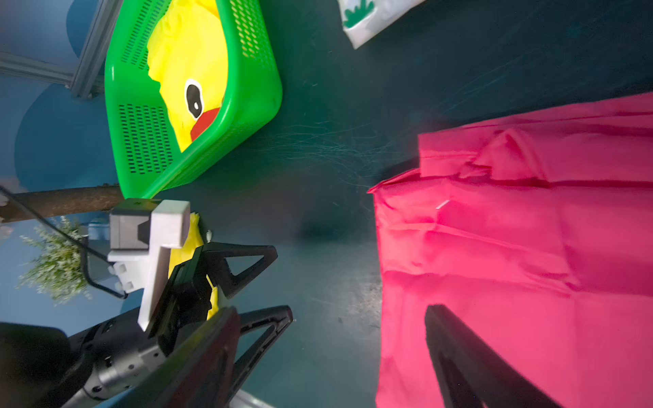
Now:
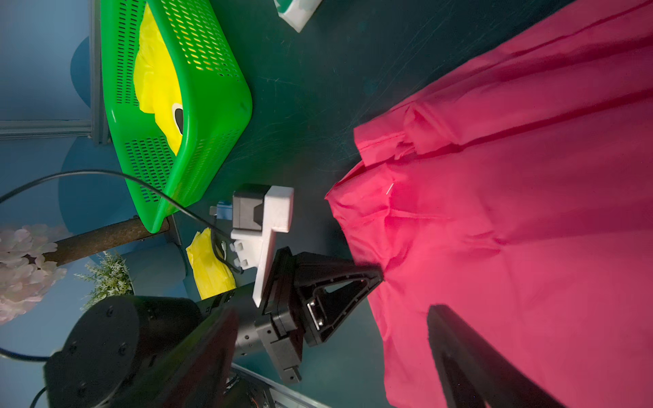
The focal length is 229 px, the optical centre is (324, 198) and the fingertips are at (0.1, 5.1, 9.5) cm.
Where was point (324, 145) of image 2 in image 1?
[353, 158]
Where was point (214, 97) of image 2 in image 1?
[251, 85]
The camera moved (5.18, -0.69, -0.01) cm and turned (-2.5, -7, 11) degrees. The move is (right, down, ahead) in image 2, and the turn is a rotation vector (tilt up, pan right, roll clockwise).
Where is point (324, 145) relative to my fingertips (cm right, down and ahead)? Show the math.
Same point in image 1: (353, 158)
Lens distortion: small
Without the rotation = (353, 158) rotated by (2.5, 7, -11) degrees = (373, 139)
Disparity in x = 373 - 324 = 49 px
Pixels from centre = 373 - 324 = 49 px
Depth = (focal length × move right - pixels from centre × move ahead) / disparity = (229 × 5.18 - 49 × (-0.01)) / 49 = (1186.22 - (-0.49)) / 49 = 1186.71 / 49 = 24.2 cm
Right of the camera ≈ 0.0 cm
Down from the camera ≈ -5.3 cm
Offset = (right, down, depth) - fingertips = (0.0, -5.3, 24.2) - (0.1, 5.1, 9.5) = (-0.1, -10.4, 14.7) cm
Between the fingers? no
